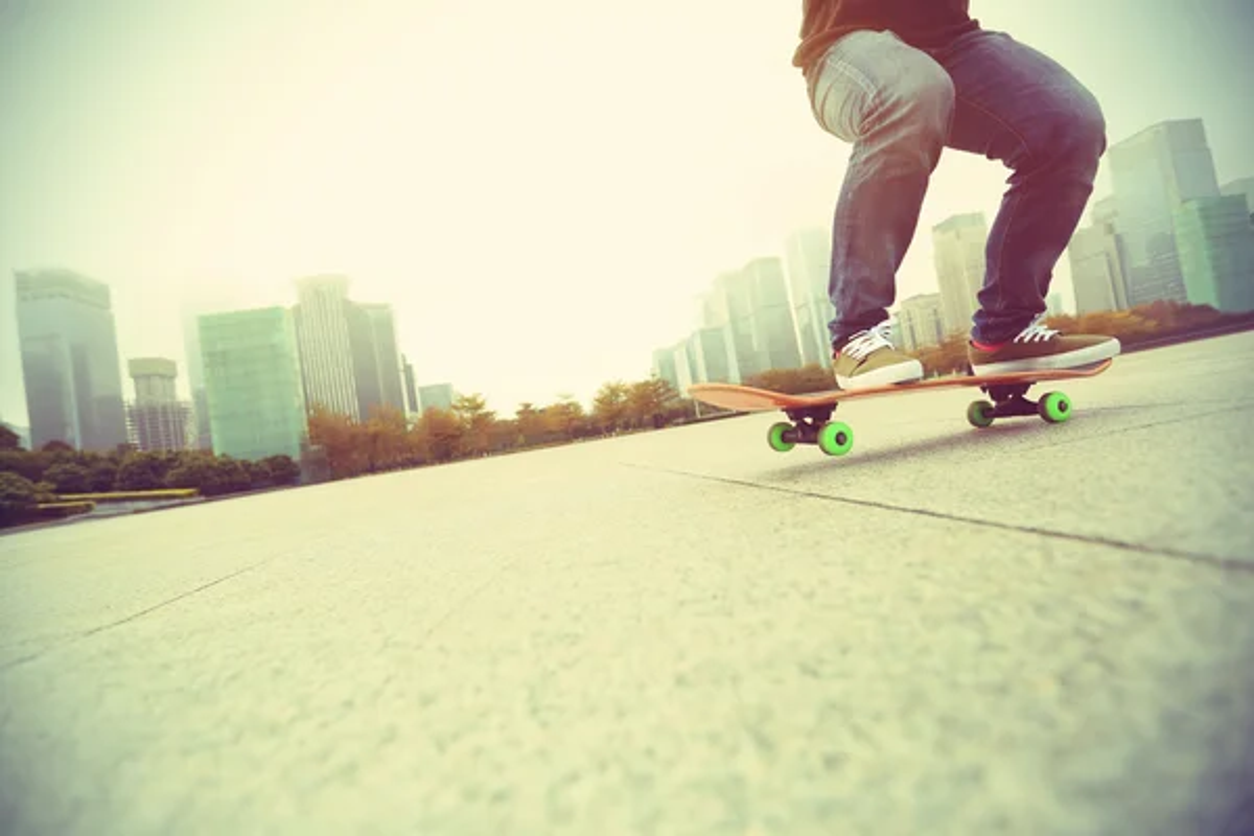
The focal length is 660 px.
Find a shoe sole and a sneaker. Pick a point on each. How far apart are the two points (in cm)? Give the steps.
Shoe sole: at (1052, 360), depth: about 126.0 cm
Sneaker: at (1041, 352), depth: about 127.1 cm
Offset across the image: about 2.1 cm
Depth offset = 127.1 - 126.0 = 1.1 cm
Total distance = sqrt(offset across the image^2 + depth offset^2) = sqrt(2.1^2 + 1.1^2) = 2.4 cm
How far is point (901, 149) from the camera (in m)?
1.068
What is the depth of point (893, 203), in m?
1.101
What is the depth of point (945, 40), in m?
1.320
